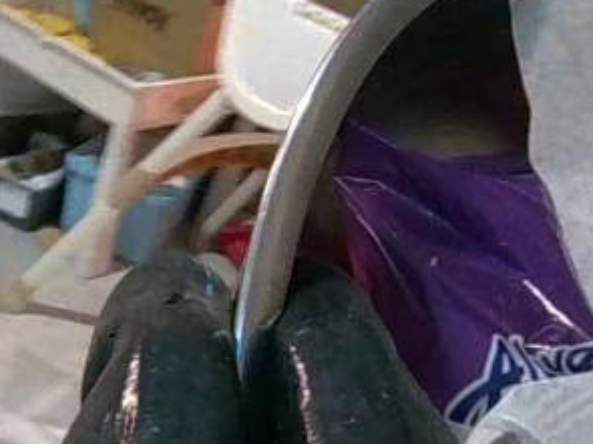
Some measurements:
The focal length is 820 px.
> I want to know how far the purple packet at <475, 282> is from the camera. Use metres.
0.118 metres.
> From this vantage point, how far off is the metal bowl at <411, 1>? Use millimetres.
110 millimetres.
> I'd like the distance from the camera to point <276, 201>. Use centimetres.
8.9 centimetres.
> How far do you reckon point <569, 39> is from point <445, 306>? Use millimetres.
49 millimetres.
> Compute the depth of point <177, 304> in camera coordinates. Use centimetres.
7.5 centimetres.
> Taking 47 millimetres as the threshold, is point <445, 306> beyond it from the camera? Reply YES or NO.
YES.
